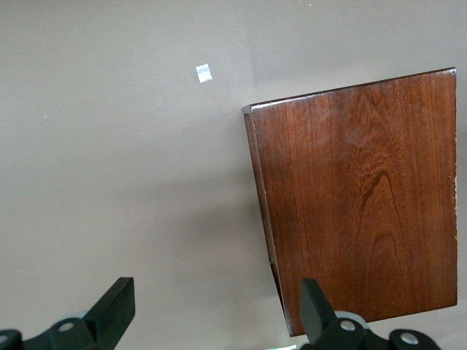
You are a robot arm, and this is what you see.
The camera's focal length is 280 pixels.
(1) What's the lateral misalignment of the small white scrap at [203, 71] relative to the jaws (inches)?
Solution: left by 2.0
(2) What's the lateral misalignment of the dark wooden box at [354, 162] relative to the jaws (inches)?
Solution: right by 6.3
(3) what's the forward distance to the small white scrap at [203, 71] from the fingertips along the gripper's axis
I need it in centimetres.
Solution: 37.3
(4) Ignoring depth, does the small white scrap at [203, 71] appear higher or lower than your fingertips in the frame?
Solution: higher
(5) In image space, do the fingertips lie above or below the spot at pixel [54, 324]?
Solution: above
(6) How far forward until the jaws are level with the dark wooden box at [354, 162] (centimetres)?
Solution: 19.9
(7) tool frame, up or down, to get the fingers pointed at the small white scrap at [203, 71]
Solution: up
